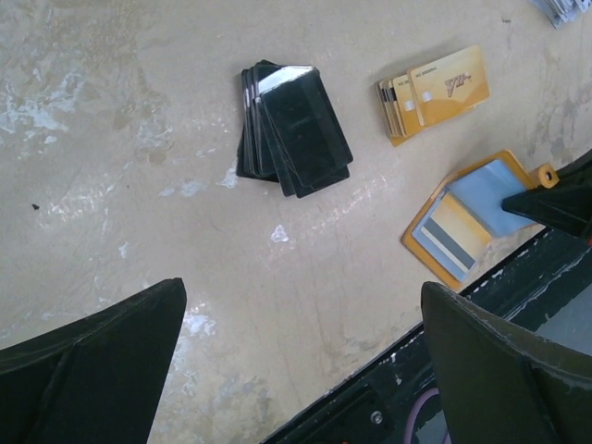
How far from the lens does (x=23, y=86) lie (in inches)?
11.80

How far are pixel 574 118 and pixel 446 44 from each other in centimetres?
21.8

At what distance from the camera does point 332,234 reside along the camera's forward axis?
0.395 m

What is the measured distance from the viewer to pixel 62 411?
81 millimetres

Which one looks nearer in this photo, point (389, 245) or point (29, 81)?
point (29, 81)

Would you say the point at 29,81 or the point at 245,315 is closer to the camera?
the point at 29,81

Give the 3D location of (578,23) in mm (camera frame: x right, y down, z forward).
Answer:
(342, -241, 456)

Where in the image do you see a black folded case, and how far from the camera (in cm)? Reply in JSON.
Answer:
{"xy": [294, 129], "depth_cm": 33.3}

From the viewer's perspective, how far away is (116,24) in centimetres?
31.1

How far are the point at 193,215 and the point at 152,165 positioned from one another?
5.3cm

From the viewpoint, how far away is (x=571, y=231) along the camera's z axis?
0.381 metres

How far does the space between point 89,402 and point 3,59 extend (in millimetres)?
303

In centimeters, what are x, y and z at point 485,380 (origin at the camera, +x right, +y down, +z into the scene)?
(4.4, 3.7, 8.9)

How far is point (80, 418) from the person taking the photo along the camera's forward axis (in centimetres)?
8.7

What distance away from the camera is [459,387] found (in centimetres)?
10.5

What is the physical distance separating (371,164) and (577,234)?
22.0cm

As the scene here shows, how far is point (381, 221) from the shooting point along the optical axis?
0.411m

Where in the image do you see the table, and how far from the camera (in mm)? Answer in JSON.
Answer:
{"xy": [302, 291], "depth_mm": 394}

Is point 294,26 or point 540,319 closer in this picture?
point 294,26
